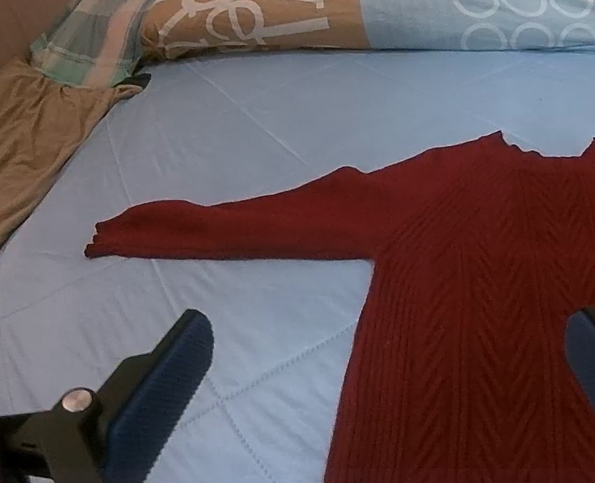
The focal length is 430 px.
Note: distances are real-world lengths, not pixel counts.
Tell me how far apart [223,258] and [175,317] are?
0.090 metres

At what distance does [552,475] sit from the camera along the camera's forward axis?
24.3 centimetres

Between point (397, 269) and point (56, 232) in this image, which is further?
point (56, 232)

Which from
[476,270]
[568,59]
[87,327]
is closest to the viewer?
[476,270]

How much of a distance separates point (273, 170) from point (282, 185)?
4.1cm

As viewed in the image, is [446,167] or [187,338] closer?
[187,338]

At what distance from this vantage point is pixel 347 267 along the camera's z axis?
0.445 metres

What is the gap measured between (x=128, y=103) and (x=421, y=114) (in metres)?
0.646

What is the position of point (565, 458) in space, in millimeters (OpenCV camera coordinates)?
(187, 173, 248)

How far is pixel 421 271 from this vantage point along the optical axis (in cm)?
40.6

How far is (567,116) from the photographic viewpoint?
0.537 meters

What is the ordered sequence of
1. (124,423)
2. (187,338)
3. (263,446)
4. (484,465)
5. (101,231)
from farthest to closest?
(101,231) > (263,446) > (484,465) > (187,338) > (124,423)

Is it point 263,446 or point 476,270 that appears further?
point 476,270

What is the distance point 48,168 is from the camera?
722 mm

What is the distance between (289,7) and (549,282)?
74.5 cm

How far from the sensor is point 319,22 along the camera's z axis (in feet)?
2.624

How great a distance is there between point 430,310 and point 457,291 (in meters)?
0.034

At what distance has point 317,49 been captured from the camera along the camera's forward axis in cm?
87.6

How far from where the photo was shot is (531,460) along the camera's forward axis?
0.845 ft

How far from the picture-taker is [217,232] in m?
0.504

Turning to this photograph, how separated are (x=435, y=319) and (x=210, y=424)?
22.2 centimetres

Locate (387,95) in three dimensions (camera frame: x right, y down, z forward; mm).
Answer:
(146, -243, 676)

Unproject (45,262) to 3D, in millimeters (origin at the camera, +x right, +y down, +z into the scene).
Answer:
(-375, 43, 559)
